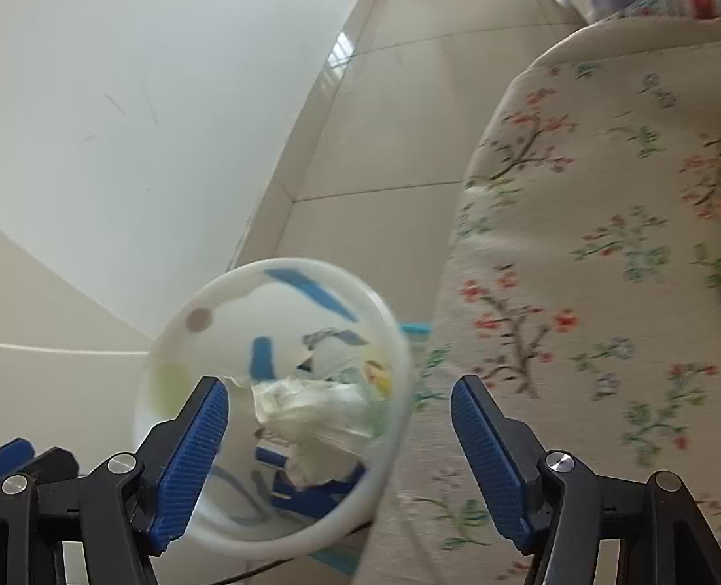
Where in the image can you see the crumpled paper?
[319,418]

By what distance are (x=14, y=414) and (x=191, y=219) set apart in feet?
1.29

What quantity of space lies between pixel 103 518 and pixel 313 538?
0.14 m

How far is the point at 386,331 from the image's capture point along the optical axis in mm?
214

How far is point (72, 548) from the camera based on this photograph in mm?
230

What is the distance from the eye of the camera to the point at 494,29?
2.907 feet

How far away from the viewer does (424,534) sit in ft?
0.45

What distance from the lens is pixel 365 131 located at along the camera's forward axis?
825 millimetres

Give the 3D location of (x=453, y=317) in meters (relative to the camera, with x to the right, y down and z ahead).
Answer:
(0.042, 0.011, 0.180)

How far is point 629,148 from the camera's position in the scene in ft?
0.58

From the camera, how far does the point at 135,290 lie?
1.503 ft

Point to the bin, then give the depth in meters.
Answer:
(182,343), 0.270 meters

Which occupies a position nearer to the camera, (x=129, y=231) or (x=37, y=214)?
(x=37, y=214)

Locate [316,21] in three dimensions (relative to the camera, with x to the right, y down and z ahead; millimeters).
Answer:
(-106, -708, 879)

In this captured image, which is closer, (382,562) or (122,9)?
(382,562)

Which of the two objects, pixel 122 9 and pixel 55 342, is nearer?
pixel 55 342

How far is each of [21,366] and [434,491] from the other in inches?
12.01

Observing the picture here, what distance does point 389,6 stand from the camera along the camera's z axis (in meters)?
1.20
